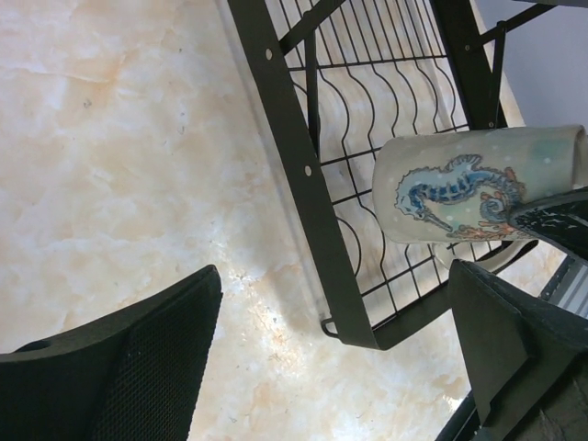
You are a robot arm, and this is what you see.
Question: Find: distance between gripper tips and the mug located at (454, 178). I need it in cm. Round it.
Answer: 15 centimetres.

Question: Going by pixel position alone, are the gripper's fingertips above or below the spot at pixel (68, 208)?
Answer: Below.

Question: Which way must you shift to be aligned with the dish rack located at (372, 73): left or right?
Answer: Right.

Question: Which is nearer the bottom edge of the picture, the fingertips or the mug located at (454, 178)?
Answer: The fingertips.

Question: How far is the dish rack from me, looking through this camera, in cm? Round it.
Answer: 45 centimetres.

